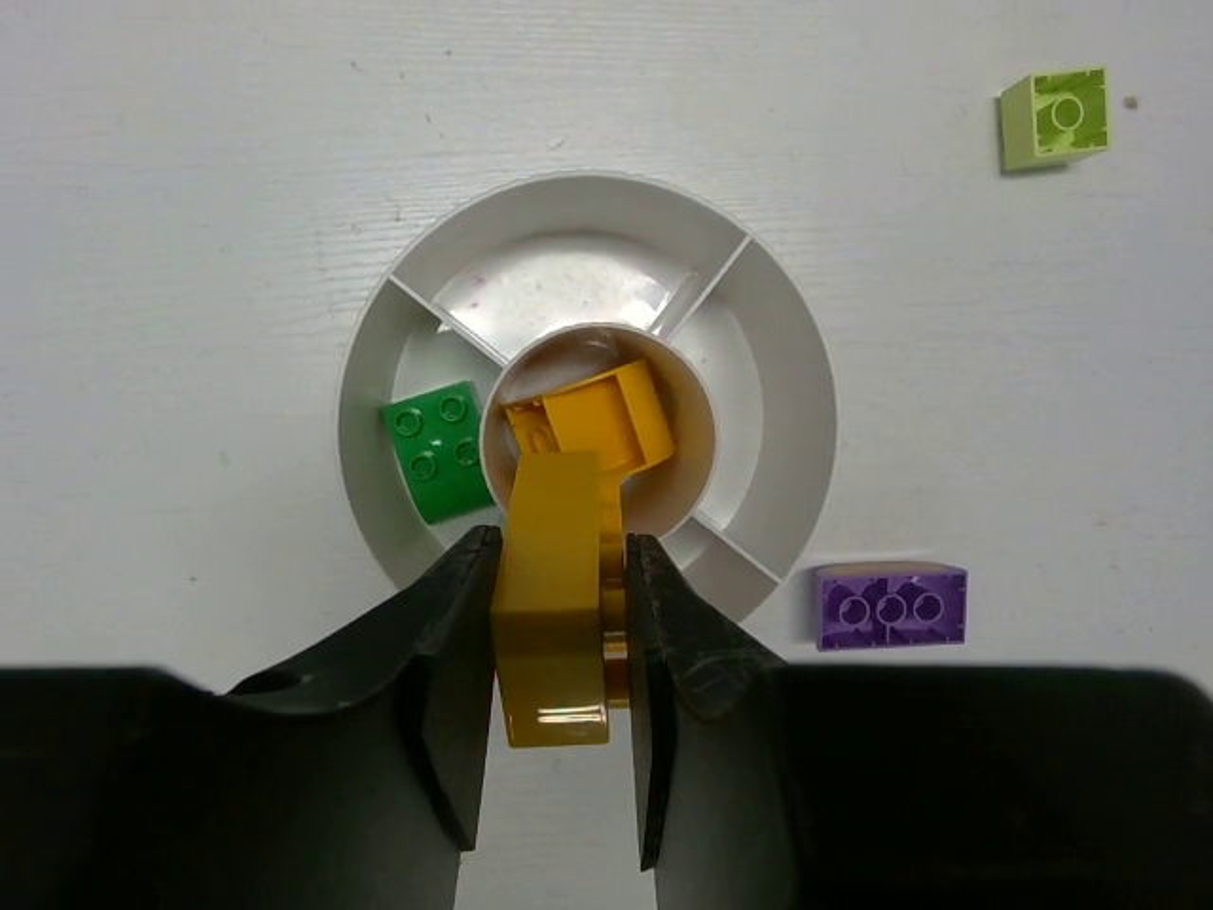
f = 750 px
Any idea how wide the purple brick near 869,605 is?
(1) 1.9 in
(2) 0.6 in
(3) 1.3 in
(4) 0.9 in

3

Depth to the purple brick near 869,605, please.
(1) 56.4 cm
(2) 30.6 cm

2

